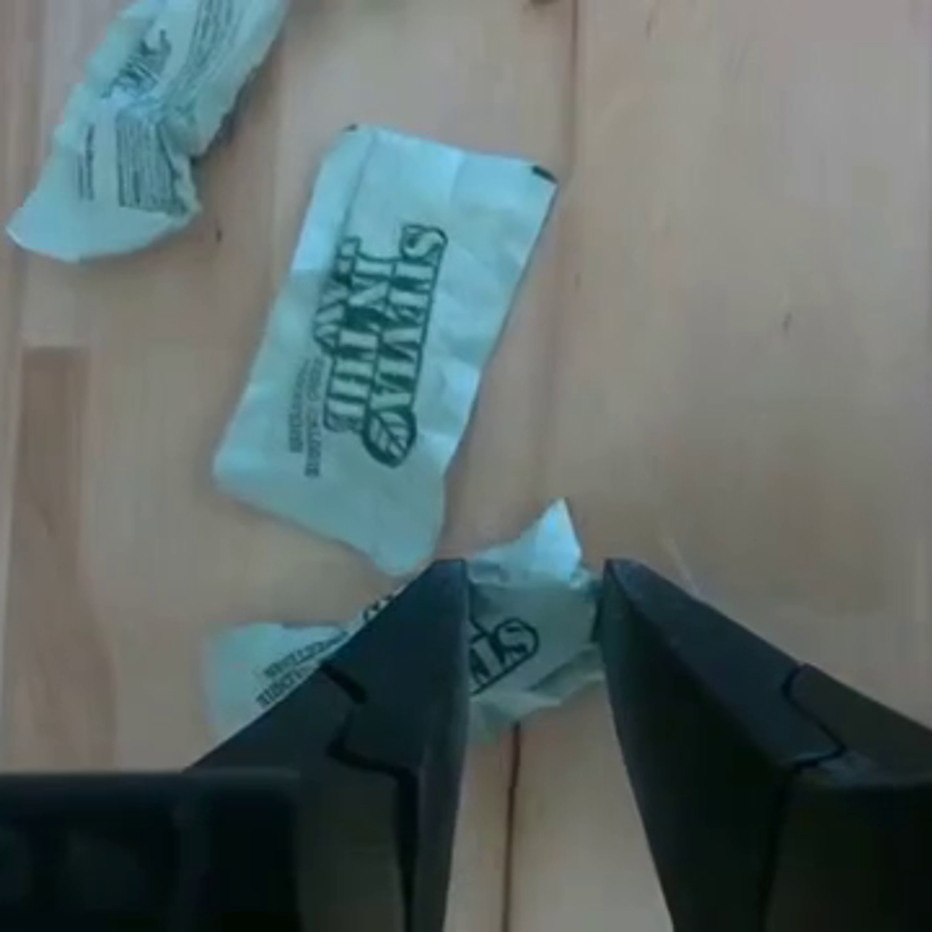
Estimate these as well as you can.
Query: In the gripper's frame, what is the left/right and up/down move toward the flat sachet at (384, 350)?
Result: Go 23 millimetres to the left and 29 millimetres up.
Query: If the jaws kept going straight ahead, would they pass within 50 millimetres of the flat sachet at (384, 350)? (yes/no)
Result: Yes.
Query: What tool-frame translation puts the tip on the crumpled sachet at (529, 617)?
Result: Left 4 millimetres; down 1 millimetre; back 2 millimetres.
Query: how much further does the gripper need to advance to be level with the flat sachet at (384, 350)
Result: 19 millimetres.
